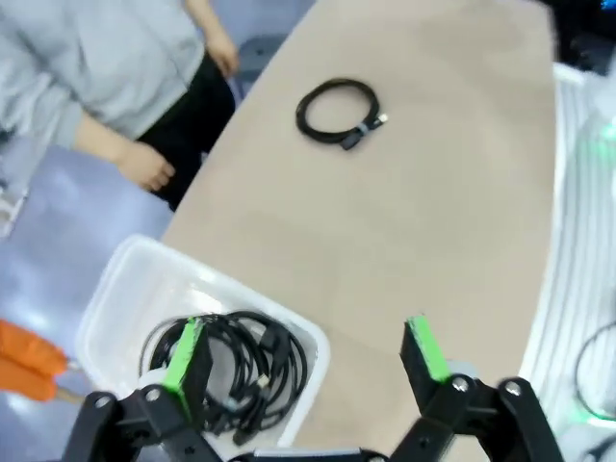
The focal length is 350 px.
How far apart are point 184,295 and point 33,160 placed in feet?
9.975

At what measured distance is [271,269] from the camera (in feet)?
1.665

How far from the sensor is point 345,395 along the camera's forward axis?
41.6 cm

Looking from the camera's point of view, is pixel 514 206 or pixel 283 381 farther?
pixel 514 206

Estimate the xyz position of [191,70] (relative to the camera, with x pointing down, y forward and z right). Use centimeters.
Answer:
(-39.4, 72.8, -27.3)

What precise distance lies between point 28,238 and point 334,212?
2.576 metres

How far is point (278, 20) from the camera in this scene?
6.799 feet

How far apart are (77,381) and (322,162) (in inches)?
69.51

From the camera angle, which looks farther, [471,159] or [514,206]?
[471,159]

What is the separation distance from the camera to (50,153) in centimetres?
234.3

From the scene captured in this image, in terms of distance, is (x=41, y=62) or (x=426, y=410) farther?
(x=41, y=62)

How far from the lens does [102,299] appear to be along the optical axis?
0.433 metres

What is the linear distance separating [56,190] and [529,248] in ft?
9.107

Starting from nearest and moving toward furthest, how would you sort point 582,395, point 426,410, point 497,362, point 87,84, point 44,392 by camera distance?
point 426,410 → point 497,362 → point 582,395 → point 87,84 → point 44,392

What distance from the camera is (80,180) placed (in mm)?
2058

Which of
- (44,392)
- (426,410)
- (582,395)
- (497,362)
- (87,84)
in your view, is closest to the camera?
(426,410)

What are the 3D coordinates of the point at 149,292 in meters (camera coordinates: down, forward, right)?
(0.084, 0.500, -0.243)

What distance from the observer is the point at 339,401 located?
0.414 m

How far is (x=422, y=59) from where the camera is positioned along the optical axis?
1.983 ft

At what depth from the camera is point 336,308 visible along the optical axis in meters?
0.463

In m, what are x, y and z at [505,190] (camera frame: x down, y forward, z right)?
(-0.072, 0.467, 0.302)

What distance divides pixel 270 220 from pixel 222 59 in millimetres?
561

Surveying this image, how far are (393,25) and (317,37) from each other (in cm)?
17.4
